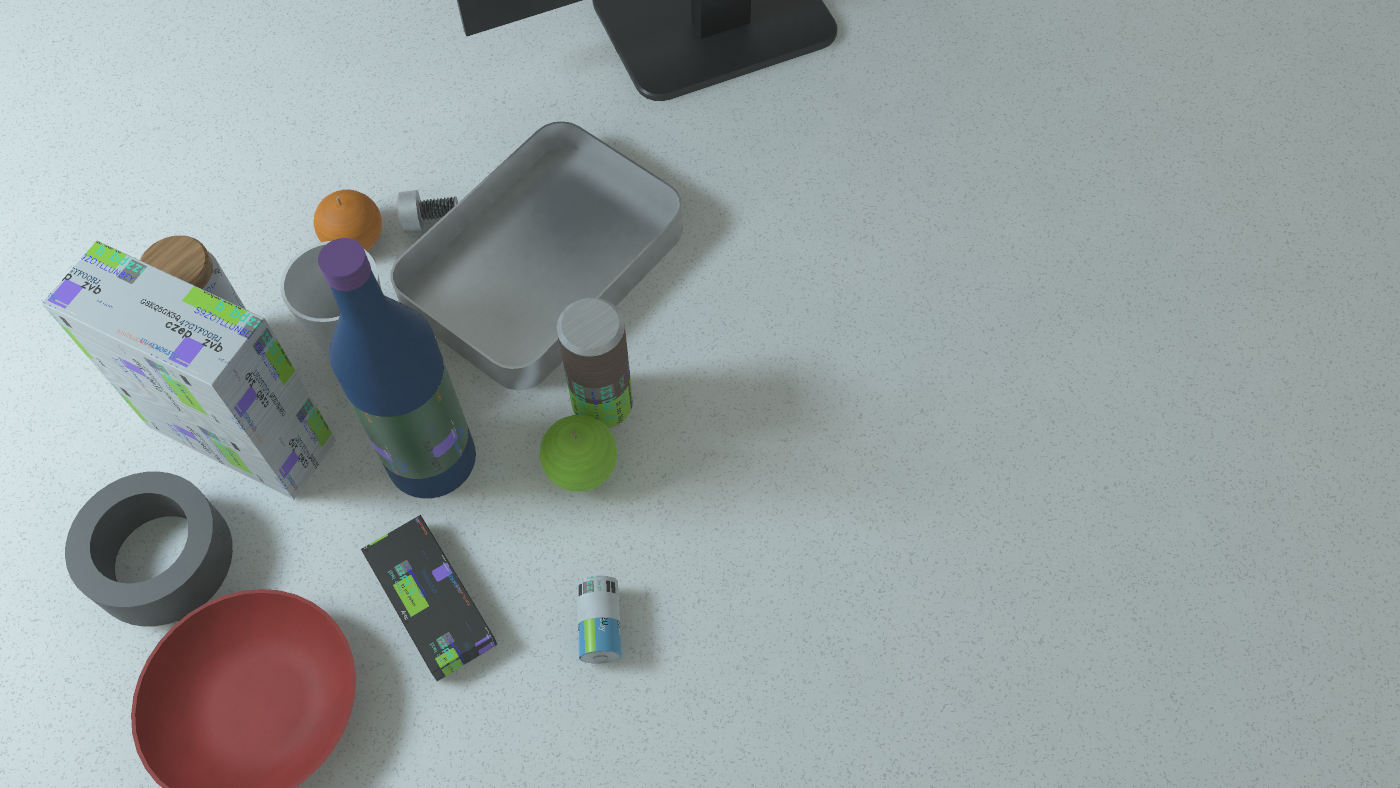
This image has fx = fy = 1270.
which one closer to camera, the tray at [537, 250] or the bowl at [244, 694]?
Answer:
bowl
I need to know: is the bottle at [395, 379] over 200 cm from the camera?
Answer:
No.
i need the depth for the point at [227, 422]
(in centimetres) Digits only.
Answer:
95.2
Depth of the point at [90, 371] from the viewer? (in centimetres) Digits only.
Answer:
112.3
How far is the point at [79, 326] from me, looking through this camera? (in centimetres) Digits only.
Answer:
92.4
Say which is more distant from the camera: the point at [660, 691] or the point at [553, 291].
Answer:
point at [553, 291]
